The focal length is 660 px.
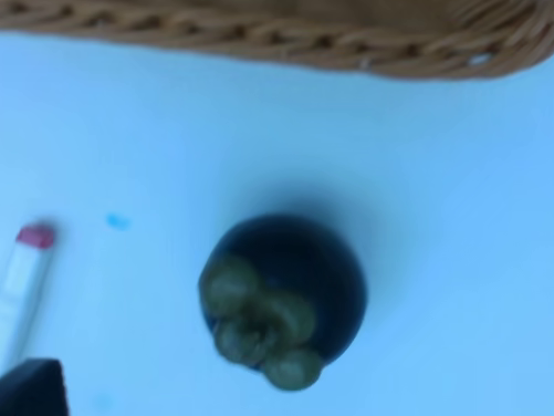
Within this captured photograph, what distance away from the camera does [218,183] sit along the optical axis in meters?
0.288

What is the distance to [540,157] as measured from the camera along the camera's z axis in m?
0.290

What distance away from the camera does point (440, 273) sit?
298 millimetres

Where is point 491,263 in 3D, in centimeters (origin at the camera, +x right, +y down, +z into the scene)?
(9.7, 2.5, 29.8)

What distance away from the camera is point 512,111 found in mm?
286

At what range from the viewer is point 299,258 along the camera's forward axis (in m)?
0.249

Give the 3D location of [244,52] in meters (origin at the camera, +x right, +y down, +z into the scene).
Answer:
(-0.010, -0.048, 0.209)

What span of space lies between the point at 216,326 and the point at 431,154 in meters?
0.119

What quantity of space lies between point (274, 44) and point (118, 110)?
0.099 metres

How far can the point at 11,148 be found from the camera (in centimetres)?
28.3

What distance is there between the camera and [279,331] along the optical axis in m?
0.238

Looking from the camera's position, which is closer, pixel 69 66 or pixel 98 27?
pixel 98 27

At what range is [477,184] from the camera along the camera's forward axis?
0.291m

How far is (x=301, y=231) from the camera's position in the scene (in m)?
0.259

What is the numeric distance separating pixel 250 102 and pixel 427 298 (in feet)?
0.387

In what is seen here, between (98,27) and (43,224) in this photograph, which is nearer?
(98,27)

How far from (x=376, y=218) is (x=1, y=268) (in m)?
0.163

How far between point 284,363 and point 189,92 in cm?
11.9

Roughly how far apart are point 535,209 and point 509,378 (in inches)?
3.18

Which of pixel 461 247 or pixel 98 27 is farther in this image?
pixel 461 247

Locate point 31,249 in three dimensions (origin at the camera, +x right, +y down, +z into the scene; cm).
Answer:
(-10.3, 1.7, 28.6)
